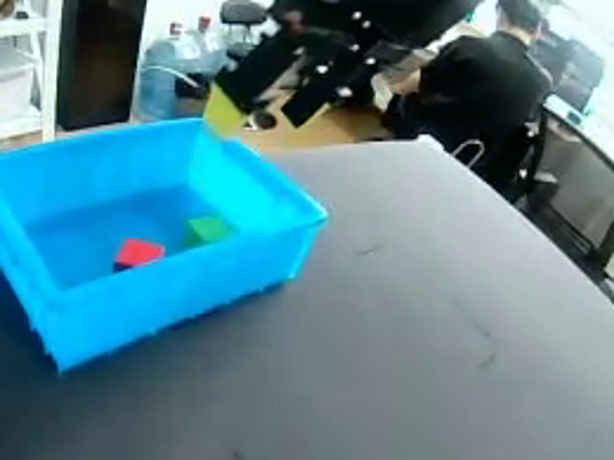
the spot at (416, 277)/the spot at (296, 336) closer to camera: the spot at (296, 336)
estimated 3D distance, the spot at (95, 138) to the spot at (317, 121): 8.1 ft
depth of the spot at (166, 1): 7.0 ft
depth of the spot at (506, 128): 6.1 ft
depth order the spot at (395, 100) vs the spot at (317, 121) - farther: the spot at (317, 121)
